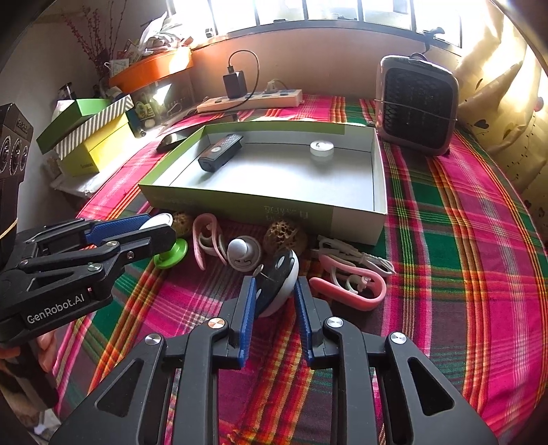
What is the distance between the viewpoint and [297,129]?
243 mm

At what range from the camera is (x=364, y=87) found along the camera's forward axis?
0.413 meters

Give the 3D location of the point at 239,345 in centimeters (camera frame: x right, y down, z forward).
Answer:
(-1.2, 4.1, 6.7)

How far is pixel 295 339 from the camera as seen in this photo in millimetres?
117

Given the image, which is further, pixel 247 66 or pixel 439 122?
pixel 247 66

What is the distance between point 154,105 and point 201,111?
0.560 feet

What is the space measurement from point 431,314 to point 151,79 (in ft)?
2.252

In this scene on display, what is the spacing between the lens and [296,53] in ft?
1.334

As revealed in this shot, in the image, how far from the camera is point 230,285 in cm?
14.7

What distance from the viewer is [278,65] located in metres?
0.448

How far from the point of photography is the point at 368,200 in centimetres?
18.0

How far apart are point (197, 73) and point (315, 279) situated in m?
0.720

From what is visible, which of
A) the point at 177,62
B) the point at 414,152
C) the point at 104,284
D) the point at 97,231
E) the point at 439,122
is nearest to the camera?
the point at 104,284

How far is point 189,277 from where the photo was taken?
156 mm

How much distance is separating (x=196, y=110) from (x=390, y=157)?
0.509 meters

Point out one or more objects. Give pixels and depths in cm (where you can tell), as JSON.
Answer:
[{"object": "black-and-white disc-shaped gadget", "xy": [277, 284], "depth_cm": 10.5}, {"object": "white cable", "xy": [356, 255]}]

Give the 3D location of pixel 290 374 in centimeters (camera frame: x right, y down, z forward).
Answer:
(1.1, 8.5, 10.2)

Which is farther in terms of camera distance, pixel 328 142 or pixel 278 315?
pixel 328 142
